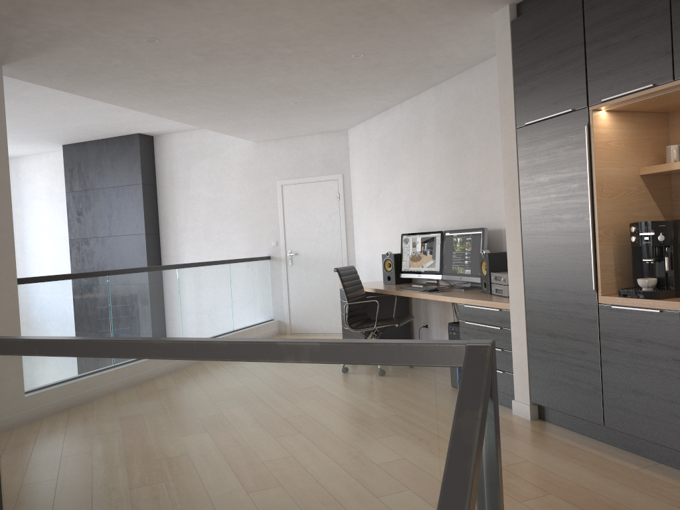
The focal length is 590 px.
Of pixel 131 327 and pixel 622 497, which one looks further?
pixel 131 327

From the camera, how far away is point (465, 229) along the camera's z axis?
5194 millimetres

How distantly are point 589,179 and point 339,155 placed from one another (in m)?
4.80

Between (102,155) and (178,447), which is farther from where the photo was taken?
(102,155)

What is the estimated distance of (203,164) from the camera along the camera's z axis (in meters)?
8.58

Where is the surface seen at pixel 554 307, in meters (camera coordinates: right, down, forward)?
(1.31, 0.32, 3.59)

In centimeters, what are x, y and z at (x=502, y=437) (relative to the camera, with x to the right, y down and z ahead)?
(98, 110, 354)

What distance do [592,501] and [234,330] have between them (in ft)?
17.4

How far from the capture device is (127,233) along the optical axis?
8.76 meters

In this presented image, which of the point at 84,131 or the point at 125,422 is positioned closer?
the point at 125,422

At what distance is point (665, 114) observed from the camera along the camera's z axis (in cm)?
345

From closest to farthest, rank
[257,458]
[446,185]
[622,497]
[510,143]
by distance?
[257,458]
[622,497]
[510,143]
[446,185]

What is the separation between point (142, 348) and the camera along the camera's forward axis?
1554 millimetres

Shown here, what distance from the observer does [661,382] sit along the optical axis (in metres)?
2.94

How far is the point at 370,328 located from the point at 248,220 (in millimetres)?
3511

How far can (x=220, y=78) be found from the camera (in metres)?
5.06

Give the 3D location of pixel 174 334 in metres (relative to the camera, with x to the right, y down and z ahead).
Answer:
(-1.76, 0.84, 6.26)

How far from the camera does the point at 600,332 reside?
10.7 feet

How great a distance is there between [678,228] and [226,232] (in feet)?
21.1

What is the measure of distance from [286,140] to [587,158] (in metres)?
5.33

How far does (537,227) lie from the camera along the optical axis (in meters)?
3.69

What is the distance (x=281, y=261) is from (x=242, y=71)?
12.0 feet

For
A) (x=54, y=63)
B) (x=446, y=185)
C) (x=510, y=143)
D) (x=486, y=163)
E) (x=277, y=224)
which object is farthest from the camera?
(x=277, y=224)
